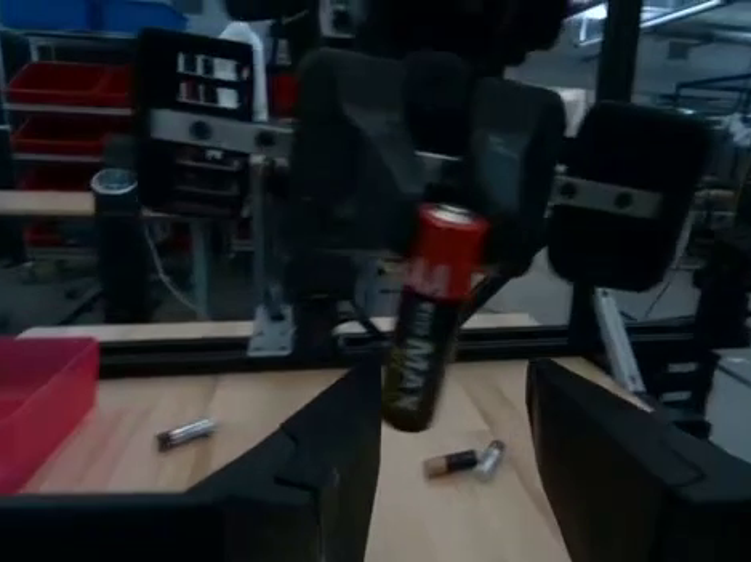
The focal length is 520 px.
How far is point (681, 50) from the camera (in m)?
4.316
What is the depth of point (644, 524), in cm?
6.4
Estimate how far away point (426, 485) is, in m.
0.432
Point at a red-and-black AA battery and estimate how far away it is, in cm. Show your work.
Pixel: (444, 263)
Endpoints: (406, 429), (456, 207)
Span in the image = sqrt((456 - 406)^2 + (429 - 207)^2) = 228 px
Real span ≈ 4.7 cm
Depth = focal length * real span / span in the image = 520 * 4.7 / 228 = 10.7 cm
